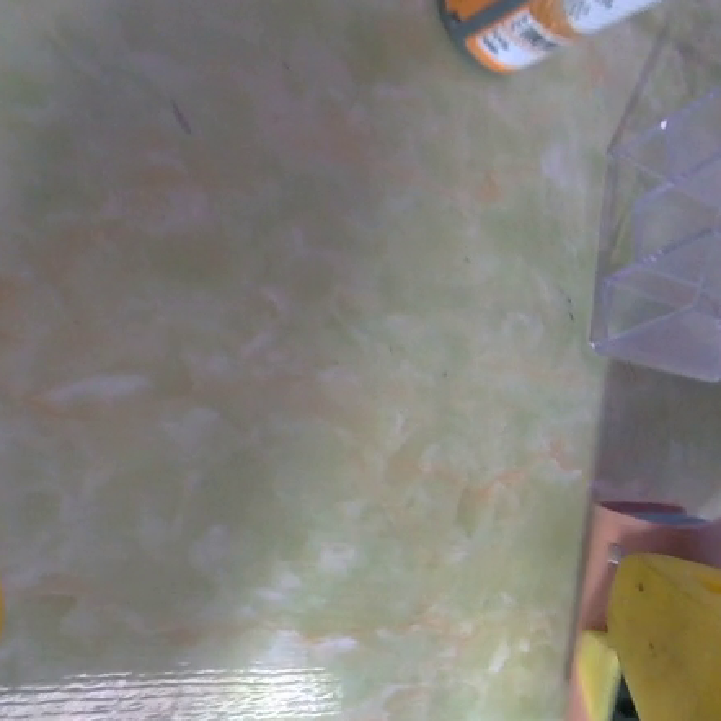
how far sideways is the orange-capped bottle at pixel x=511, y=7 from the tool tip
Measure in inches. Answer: Right: 2.9 inches.
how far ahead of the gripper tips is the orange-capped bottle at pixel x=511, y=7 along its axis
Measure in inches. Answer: 7.6 inches.
